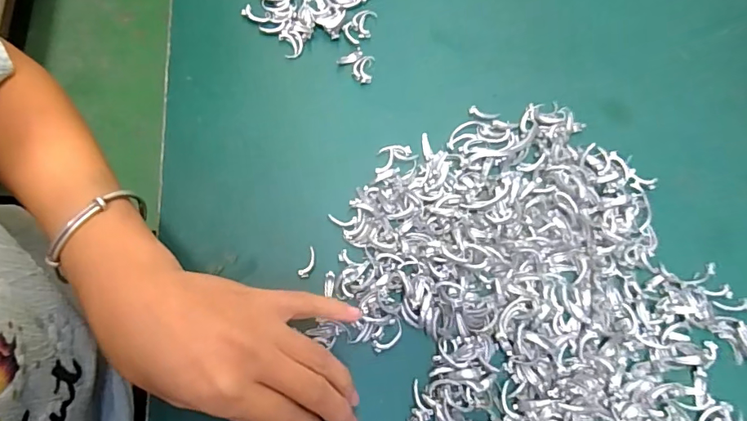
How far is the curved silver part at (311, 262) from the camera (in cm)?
29.5
